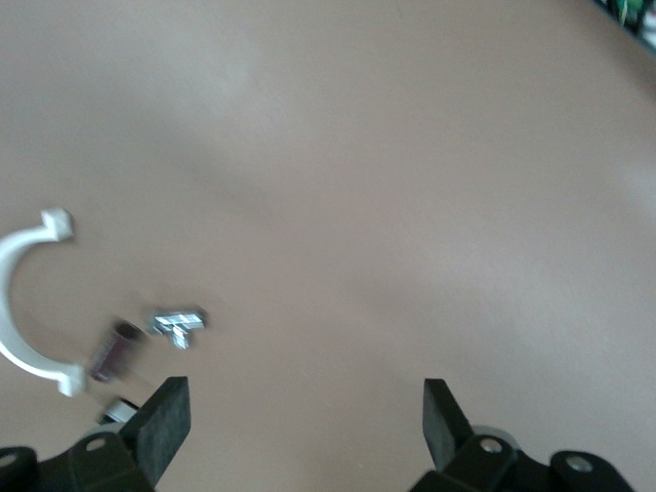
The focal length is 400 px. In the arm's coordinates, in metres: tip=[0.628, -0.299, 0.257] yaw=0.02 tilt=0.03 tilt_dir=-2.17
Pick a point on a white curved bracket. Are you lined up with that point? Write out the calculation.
White curved bracket: at (4, 320)
Where the gripper would land: (326, 280)
Gap right in the image ~ -0.358 m
Gap up in the image ~ -0.041 m
Image right, in the arm's axes = (cos(yaw), sin(yaw)) = (cos(0.02), sin(0.02)) = (1.000, 0.020)
Image up, in the arm's axes = (-sin(yaw), cos(yaw)) = (-0.020, 1.000)
Move = gap right * image right + gap up * image up = -0.358 * (1.000, 0.020) + (-0.041) * (-0.020, 1.000) = (-0.357, -0.048) m
Goal = tip + move = (0.628, -0.299) + (-0.357, -0.048) = (0.271, -0.347) m
Distance to move = sqrt((-0.357)**2 + (-0.048)**2) = 0.360 m
Lined up (within 0.02 m)? 0.360 >= 0.02, so no
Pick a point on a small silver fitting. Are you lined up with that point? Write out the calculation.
Small silver fitting: at (177, 322)
Where the gripper would land: (326, 280)
Gap right in the image ~ -0.158 m
Gap up in the image ~ -0.041 m
Image right, in the arm's axes = (cos(yaw), sin(yaw)) = (cos(0.02), sin(0.02)) = (1.000, 0.020)
Image up, in the arm's axes = (-sin(yaw), cos(yaw)) = (-0.020, 1.000)
Move = gap right * image right + gap up * image up = -0.158 * (1.000, 0.020) + (-0.041) * (-0.020, 1.000) = (-0.157, -0.044) m
Goal = tip + move = (0.628, -0.299) + (-0.157, -0.044) = (0.471, -0.343) m
Distance to move = sqrt((-0.157)**2 + (-0.044)**2) = 0.163 m
Lined up (within 0.02 m)? 0.163 >= 0.02, so no
